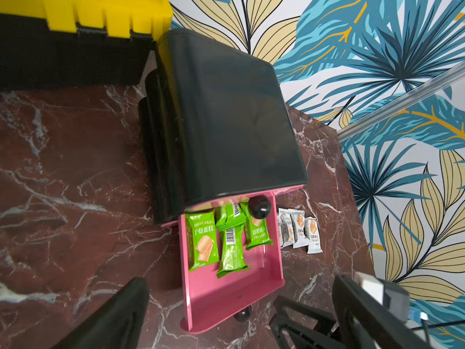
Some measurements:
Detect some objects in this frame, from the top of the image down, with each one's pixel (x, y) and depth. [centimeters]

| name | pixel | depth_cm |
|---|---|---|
| white snack packet | [297, 216] | 49.5 |
| green snack packet | [235, 217] | 30.1 |
| white snack packet | [311, 230] | 51.6 |
| green snack packet | [256, 232] | 33.6 |
| green snack packet | [201, 233] | 26.9 |
| white snack packet | [288, 238] | 44.4 |
| green snack packet | [232, 260] | 30.1 |
| pink drawer cabinet | [209, 300] | 29.8 |

